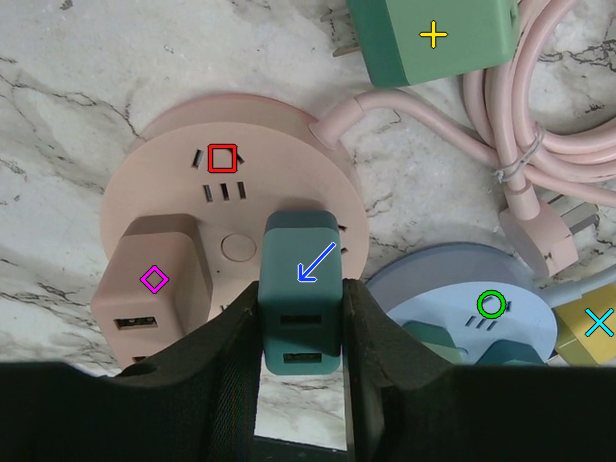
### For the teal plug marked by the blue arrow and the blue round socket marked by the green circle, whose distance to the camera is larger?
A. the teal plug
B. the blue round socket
B.

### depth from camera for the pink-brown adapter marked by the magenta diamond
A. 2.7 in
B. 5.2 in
B.

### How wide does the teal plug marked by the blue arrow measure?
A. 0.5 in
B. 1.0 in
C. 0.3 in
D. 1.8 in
B.

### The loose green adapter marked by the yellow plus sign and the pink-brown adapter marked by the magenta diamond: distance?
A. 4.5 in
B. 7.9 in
A.

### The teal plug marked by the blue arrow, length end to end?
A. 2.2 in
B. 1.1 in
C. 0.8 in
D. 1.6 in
A.

